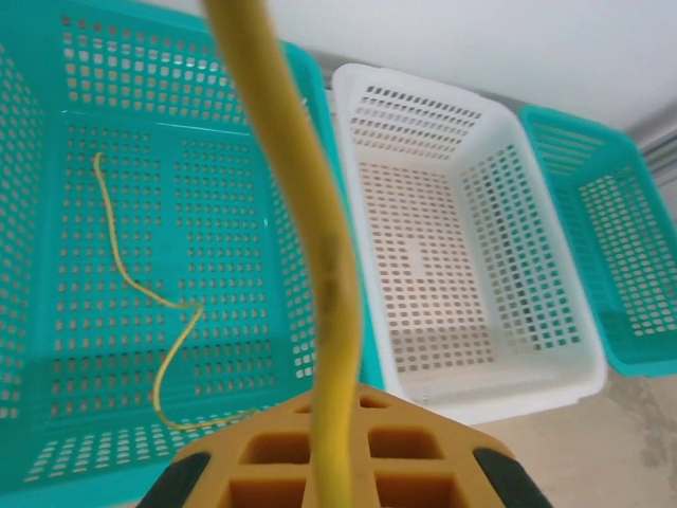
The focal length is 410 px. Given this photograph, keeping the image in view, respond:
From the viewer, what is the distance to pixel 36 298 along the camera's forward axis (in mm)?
308

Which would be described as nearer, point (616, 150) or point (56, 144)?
point (56, 144)

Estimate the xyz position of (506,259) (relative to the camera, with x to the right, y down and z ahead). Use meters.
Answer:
(0.208, 0.010, 0.498)

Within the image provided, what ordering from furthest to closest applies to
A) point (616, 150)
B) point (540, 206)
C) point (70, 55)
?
point (616, 150), point (540, 206), point (70, 55)

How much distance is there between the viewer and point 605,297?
2.044ft

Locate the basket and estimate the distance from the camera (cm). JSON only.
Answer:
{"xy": [148, 307], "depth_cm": 34.3}

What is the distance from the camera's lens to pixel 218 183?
16.32 inches

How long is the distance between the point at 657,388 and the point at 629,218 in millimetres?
255

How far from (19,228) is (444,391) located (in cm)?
41.0

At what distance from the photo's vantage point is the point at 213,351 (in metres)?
0.352

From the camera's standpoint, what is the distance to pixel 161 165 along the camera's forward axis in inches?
15.57

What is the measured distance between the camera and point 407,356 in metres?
0.431

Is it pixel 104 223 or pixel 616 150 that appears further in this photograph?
pixel 616 150

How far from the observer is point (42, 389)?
0.290 m

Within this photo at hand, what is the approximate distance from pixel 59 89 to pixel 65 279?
170mm

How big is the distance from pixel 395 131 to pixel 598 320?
30.5 centimetres

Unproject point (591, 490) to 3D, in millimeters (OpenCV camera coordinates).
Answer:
(301, 279, 477)

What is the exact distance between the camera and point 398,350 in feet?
1.403

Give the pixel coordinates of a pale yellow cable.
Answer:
[307, 212]
